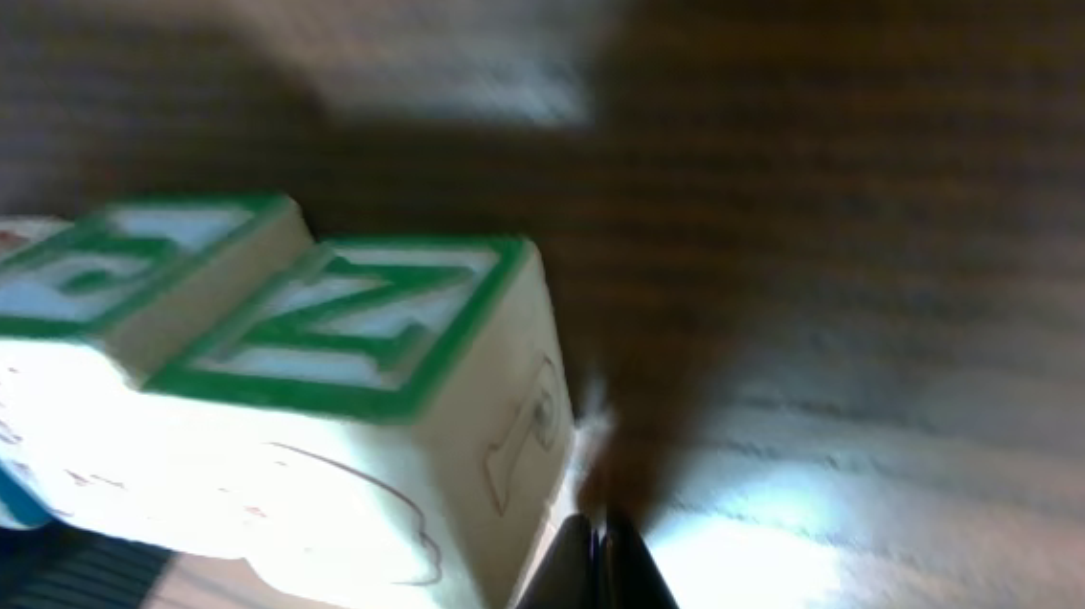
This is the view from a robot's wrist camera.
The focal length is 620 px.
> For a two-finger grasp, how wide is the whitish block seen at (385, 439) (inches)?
1.6 inches
